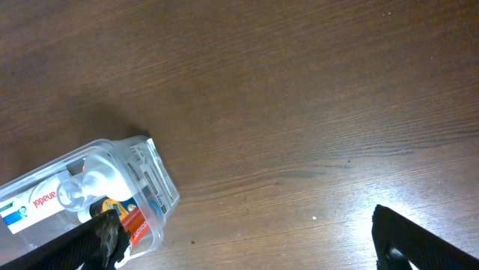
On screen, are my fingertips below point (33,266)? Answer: no
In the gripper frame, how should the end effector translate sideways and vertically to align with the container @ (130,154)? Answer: 12.0 cm left; 6.1 cm down
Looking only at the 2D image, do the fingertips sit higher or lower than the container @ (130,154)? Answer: lower
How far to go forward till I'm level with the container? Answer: 16.4 cm
